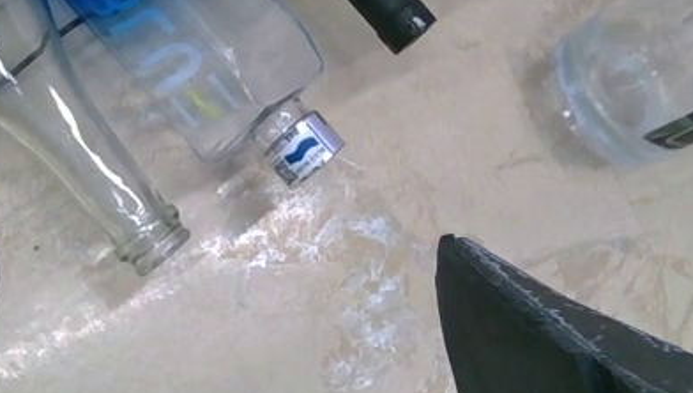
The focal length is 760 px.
closer one? the point at x=517, y=291 / the point at x=342, y=78
Format: JSON
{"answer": "point at x=517, y=291"}

What's nearer the camera in this picture, the point at x=2, y=13 or the point at x=177, y=177? Format: JSON
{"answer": "point at x=2, y=13"}

Depth to the point at x=379, y=298, please. (in millimetres) Format: JSON
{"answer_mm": 411}

Along the viewing direction, how far away is the point at x=350, y=239? (in millimetres) Format: JSON
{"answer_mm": 415}

Depth to the point at x=605, y=20, please. (in millimetres) Format: JSON
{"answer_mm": 457}

What's the length of the vector from the point at x=517, y=291 to the point at x=342, y=78? (in millimetres) Format: JSON
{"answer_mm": 339}

